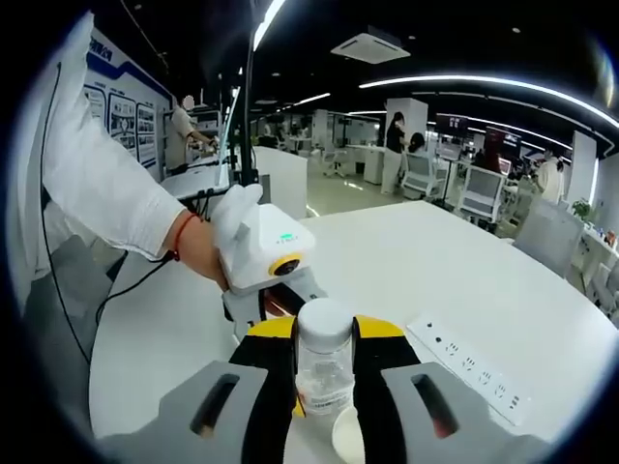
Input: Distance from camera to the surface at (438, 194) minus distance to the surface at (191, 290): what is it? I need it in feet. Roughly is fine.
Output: 8 ft
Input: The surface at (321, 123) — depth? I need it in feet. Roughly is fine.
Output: 16 ft
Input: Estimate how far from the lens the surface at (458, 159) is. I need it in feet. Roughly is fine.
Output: 9 ft
